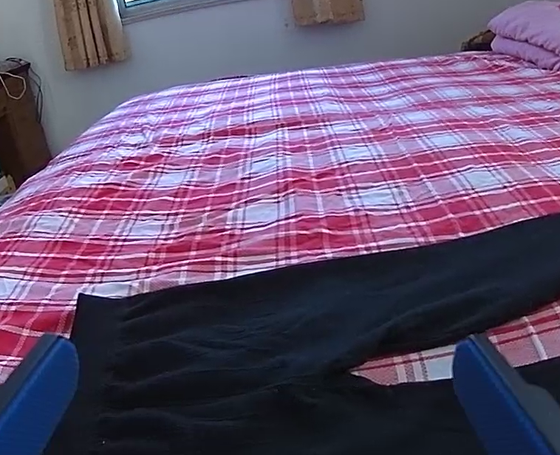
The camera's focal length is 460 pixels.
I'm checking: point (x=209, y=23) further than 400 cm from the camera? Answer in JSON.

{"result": false}

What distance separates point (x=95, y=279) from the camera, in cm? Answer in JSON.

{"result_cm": 51.8}

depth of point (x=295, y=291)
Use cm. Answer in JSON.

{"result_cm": 45.7}

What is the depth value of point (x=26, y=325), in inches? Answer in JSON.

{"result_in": 17.0}

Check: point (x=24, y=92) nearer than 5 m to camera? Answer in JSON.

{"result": true}

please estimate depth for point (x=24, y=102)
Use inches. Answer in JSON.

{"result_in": 87.2}

